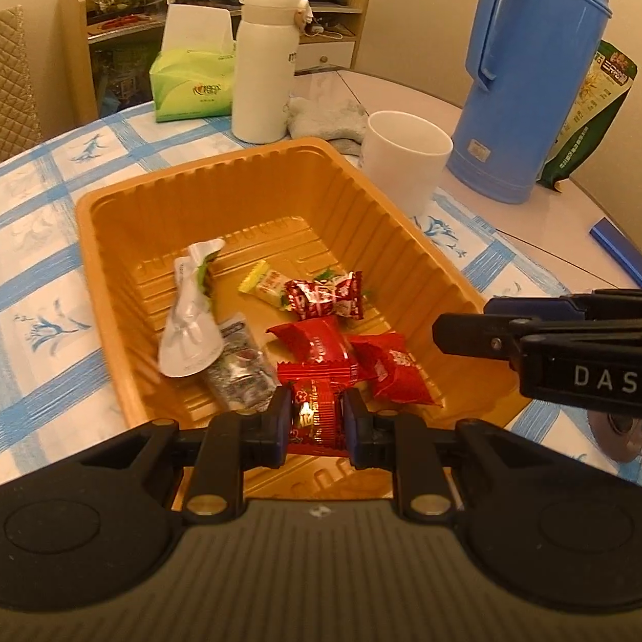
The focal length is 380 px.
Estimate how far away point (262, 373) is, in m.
0.222
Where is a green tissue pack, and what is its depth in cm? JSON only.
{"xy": [191, 83], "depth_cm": 39.9}
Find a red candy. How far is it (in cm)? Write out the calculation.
Location: (384, 358)
Opposite edges: (370, 380), (412, 360)
Size in the image = sqrt((412 - 370)^2 + (380 - 360)^2) = 47 px
True size ≈ 3.0 cm
Depth = focal length * true size / size in the image = 380 * 3.0 / 47 = 24.3 cm
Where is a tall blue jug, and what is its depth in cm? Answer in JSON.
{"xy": [538, 30], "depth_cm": 27.2}
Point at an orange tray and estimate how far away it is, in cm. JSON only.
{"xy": [293, 206], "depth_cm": 33.7}
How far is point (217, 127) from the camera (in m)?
0.434
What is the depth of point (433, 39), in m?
0.904
